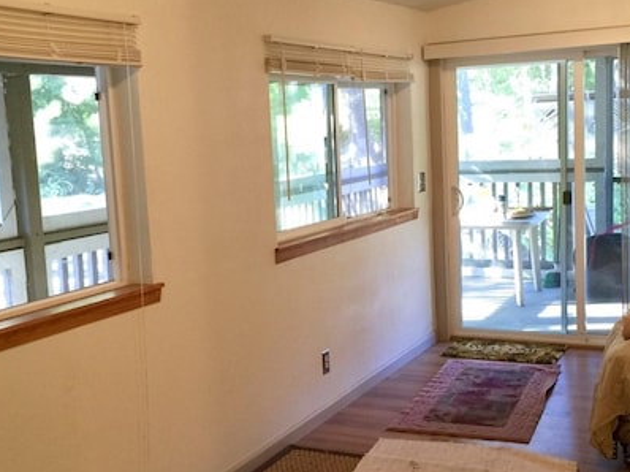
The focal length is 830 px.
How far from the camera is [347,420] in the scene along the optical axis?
4.25 meters

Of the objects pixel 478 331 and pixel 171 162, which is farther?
pixel 478 331

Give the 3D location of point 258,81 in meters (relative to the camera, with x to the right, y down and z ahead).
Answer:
(-0.25, -0.68, 3.71)

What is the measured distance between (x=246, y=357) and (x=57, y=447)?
109 centimetres

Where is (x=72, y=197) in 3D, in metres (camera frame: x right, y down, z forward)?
(-0.96, -0.15, 3.37)

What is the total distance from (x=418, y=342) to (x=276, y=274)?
1.85 m

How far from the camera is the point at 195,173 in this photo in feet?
10.8

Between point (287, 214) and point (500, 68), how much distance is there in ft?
6.87

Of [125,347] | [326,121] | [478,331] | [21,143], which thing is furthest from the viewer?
[478,331]

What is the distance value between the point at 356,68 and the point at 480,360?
1.97m

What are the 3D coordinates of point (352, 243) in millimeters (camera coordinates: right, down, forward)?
(204, 39, 4531)

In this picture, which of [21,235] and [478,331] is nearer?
[21,235]

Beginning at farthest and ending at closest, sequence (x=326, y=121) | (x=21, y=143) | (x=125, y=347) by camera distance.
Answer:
(x=326, y=121), (x=21, y=143), (x=125, y=347)

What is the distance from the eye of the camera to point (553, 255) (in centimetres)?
548

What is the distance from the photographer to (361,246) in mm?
4633

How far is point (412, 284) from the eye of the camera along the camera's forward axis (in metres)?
5.31

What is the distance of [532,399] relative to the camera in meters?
4.33

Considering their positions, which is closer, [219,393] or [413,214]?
[219,393]

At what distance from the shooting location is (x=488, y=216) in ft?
18.5

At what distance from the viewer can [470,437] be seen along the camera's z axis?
12.8 ft

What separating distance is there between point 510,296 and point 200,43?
10.8ft

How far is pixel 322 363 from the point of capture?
4259mm

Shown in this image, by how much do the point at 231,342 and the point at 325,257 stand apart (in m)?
0.90
